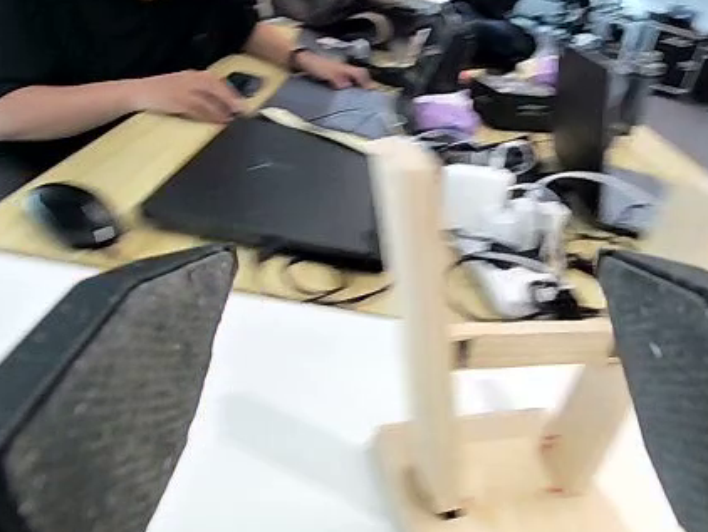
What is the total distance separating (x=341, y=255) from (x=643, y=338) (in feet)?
1.557

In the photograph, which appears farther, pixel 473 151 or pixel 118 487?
pixel 473 151

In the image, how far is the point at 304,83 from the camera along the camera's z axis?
3.708ft

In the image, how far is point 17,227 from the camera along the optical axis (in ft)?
1.730

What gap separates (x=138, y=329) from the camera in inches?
2.85

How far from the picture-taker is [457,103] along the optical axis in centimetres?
101.0

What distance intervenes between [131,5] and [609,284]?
1000 millimetres

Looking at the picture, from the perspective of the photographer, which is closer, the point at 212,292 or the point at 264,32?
the point at 212,292

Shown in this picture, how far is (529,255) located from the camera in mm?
555

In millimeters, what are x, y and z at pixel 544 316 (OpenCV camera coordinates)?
(194, 51, 500)

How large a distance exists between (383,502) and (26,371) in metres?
0.308

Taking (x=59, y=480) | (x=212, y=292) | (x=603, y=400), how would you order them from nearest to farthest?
(x=59, y=480) → (x=212, y=292) → (x=603, y=400)

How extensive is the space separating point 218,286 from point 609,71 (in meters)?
0.790

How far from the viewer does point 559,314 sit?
0.494 m

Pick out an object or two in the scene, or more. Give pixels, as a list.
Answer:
- stool leg (413, 334)

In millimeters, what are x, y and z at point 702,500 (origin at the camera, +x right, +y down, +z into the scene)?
(45, 31, 63)

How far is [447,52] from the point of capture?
101.7cm

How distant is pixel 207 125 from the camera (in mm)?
842
